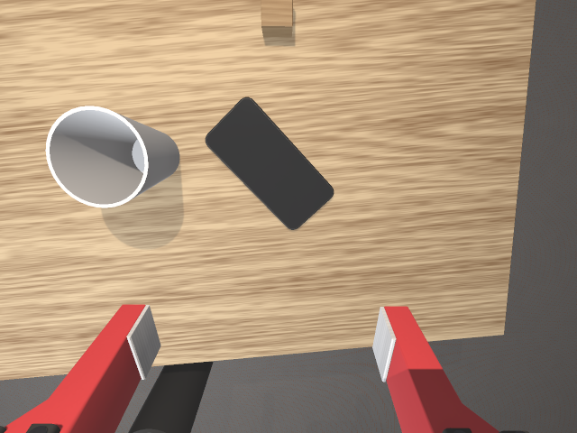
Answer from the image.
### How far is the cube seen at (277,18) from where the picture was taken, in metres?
0.288 m

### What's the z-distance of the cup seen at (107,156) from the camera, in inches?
11.9 in

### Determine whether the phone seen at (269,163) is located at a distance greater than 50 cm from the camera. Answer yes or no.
no

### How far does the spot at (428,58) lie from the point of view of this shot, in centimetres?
32.9 cm

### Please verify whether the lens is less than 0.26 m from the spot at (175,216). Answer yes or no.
no

